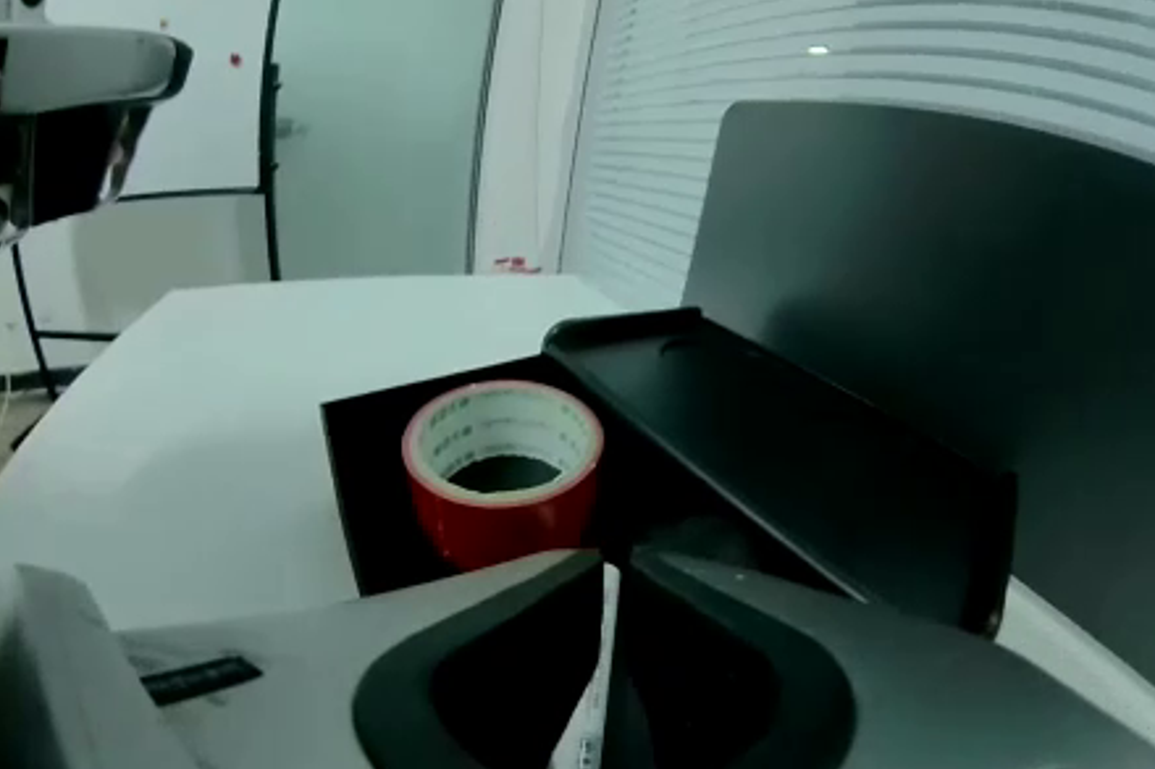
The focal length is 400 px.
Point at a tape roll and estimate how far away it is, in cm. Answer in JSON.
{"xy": [502, 457], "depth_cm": 21.8}
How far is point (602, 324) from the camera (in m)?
0.251
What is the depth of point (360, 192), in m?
1.243
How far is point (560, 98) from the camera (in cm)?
128.8
